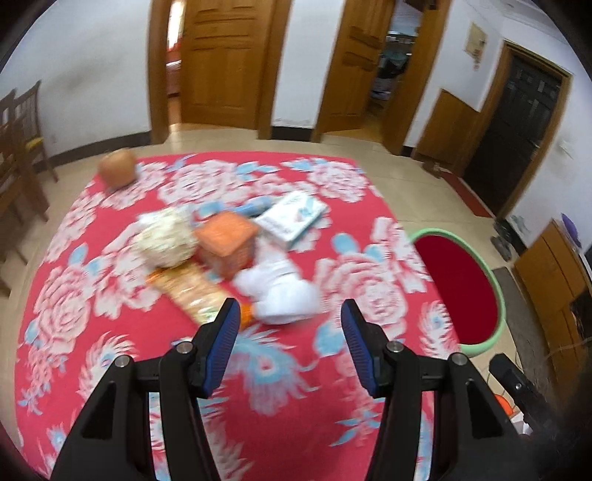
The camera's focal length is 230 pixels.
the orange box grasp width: 61 mm
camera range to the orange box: 202 mm
